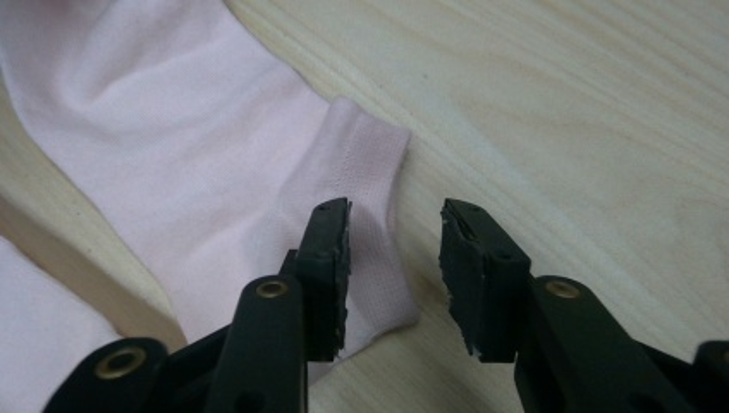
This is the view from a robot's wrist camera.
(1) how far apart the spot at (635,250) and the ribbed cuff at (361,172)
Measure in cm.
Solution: 8.9
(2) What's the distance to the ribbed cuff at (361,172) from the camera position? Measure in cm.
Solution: 12.3
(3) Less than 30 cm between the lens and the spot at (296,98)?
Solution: Yes.
